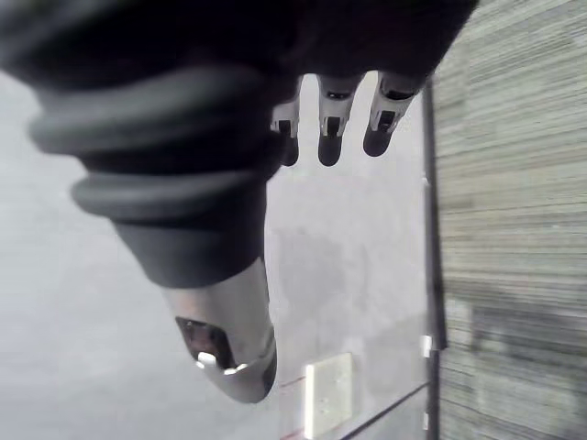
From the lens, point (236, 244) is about 60 mm away.
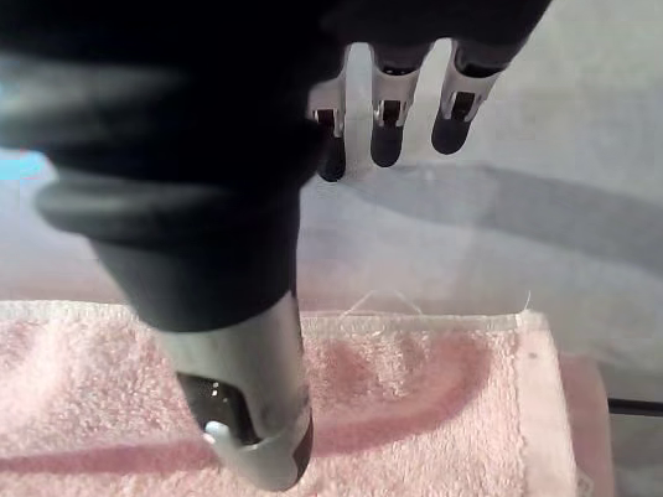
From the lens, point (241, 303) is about 57 mm away.
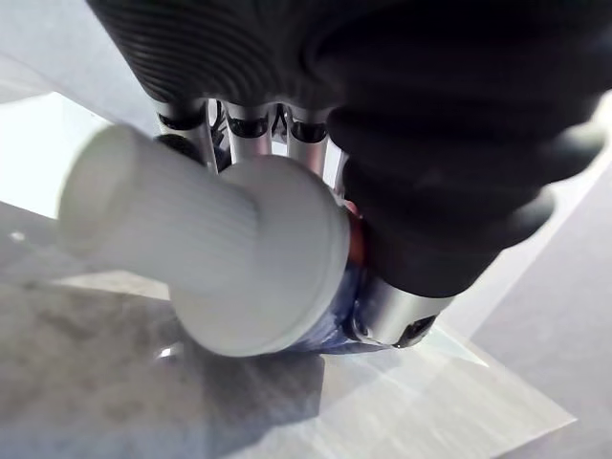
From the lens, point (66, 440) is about 68 mm away.
